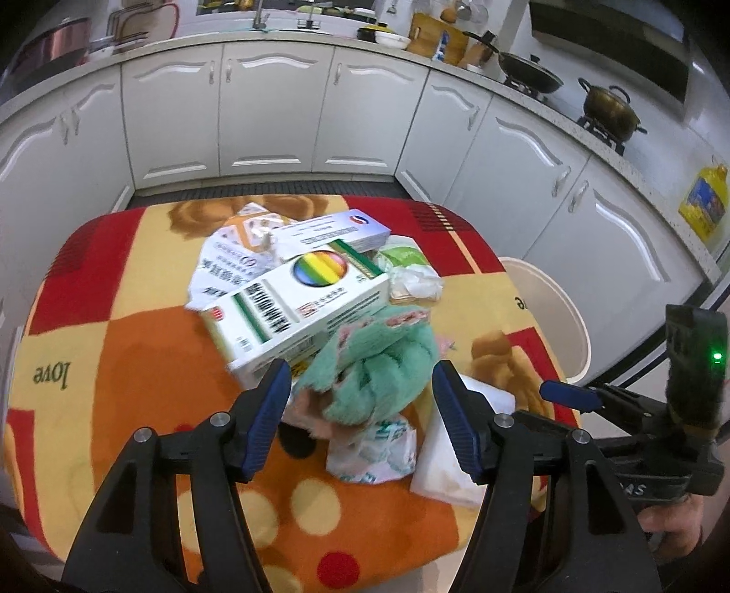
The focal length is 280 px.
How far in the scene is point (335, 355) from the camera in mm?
114

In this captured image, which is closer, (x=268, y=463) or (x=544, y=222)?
(x=268, y=463)

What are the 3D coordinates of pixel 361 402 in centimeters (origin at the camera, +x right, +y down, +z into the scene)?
(0.0, 4.6, 11.9)

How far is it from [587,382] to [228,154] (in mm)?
1611

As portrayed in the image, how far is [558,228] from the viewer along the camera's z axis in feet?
2.122

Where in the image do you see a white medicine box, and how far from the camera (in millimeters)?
(301, 301), 150 millimeters

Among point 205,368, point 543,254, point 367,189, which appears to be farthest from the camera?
point 367,189

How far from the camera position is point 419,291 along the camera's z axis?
0.246m

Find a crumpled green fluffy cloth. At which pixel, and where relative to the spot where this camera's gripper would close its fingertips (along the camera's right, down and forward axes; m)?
(379,365), offset (0.010, 0.000, 0.015)

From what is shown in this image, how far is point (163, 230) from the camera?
0.248m

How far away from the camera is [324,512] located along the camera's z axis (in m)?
0.134

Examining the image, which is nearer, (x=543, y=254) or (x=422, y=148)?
(x=543, y=254)

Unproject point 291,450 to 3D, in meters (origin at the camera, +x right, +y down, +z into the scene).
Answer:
(-0.044, 0.096, 0.156)

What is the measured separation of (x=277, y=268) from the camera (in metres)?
0.166

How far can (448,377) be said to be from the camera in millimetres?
101

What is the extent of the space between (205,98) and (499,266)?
1.212 m

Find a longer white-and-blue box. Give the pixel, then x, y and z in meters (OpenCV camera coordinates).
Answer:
(338,231), at (-0.018, -0.054, 0.221)

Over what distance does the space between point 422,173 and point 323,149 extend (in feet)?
1.600

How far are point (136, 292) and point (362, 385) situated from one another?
0.726ft

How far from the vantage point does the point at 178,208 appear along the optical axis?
10.80 inches
